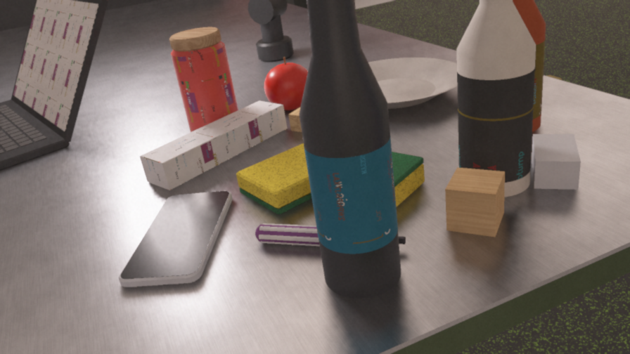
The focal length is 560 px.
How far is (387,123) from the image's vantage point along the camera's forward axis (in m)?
0.371

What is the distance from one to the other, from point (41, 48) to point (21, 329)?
25.29 inches

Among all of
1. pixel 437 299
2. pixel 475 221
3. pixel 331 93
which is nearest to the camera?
pixel 331 93

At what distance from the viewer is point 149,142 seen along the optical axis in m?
0.759

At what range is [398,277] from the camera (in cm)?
42.2

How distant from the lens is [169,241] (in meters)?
0.506

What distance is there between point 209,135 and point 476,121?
0.314 m

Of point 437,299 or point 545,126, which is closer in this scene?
point 437,299

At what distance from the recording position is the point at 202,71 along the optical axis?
68.4 centimetres

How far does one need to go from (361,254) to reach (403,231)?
100 mm

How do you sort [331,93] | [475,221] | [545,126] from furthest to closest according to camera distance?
[545,126], [475,221], [331,93]

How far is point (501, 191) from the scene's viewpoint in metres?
0.466

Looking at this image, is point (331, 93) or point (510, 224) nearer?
point (331, 93)

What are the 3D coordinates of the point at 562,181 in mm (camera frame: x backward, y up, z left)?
(-507, -4, -224)

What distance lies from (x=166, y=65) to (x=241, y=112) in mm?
499

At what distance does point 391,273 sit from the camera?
41.2cm

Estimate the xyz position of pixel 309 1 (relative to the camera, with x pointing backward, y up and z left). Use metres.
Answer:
(-0.339, 0.106, 0.003)

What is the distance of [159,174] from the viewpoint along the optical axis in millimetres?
618

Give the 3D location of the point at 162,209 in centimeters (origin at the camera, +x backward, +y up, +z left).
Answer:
(-56.2, -3.3, 15.4)

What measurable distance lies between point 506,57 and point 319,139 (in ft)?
0.632

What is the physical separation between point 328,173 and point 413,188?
189 millimetres

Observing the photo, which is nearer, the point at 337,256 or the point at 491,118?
the point at 337,256

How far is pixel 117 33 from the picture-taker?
1565 mm
